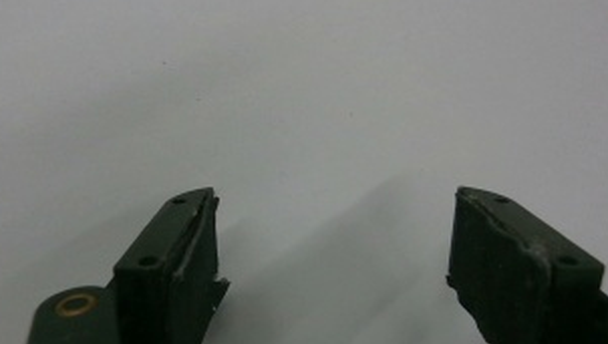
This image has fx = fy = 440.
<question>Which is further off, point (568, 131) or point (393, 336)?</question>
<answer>Point (568, 131), I'd say.</answer>
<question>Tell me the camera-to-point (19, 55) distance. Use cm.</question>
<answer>The camera is 13.0cm from point (19, 55).</answer>
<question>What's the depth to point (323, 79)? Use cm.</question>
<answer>About 14.8cm.</answer>
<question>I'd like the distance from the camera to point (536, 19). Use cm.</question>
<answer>About 18.1cm from the camera.</answer>
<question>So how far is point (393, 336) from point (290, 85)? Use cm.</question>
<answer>8.3cm</answer>
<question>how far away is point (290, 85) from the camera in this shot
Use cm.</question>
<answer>It's about 14.5cm away.</answer>
